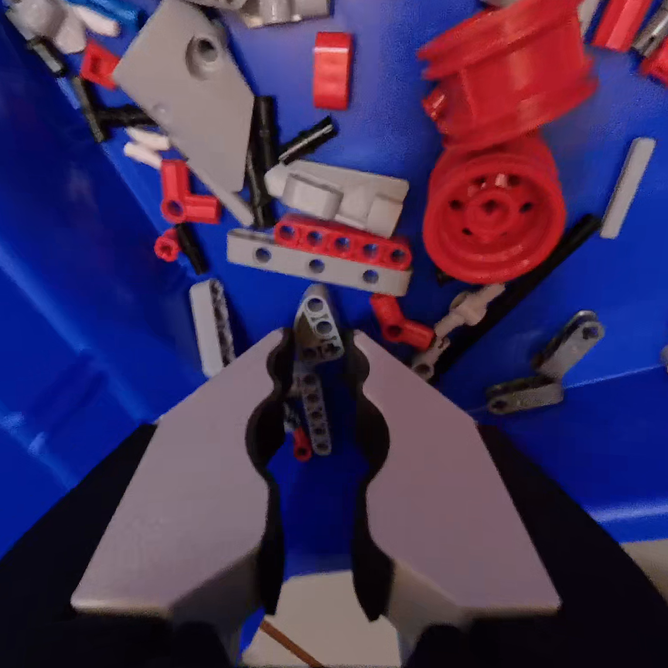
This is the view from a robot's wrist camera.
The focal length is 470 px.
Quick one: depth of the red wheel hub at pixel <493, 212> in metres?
0.121

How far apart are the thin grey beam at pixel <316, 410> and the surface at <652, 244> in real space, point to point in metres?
0.110

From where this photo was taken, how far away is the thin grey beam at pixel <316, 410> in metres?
0.167

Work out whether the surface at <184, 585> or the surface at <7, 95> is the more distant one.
surface at <7, 95>

